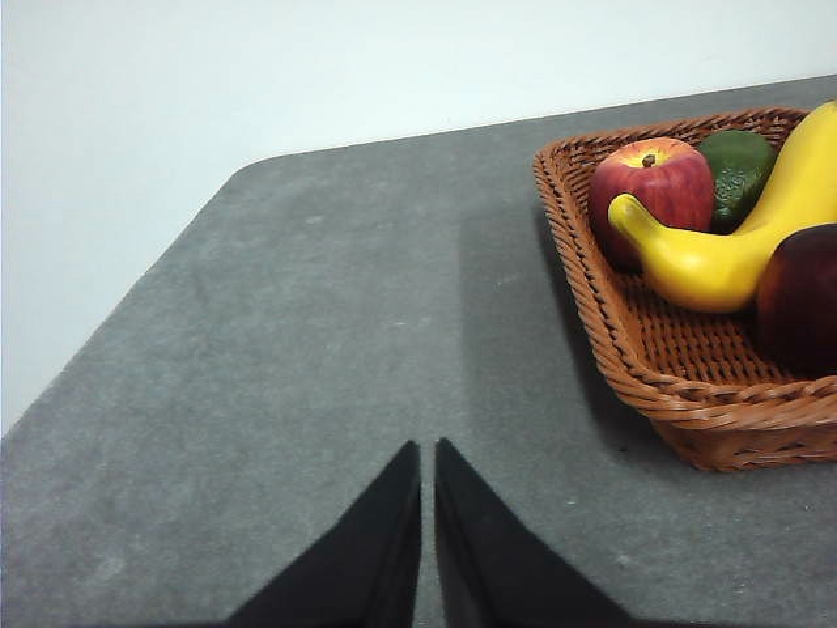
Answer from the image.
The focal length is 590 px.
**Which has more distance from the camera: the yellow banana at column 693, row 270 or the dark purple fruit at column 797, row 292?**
The yellow banana.

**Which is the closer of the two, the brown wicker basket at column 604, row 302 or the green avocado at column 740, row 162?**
The brown wicker basket.

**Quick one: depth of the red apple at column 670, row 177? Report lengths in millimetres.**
320 mm.

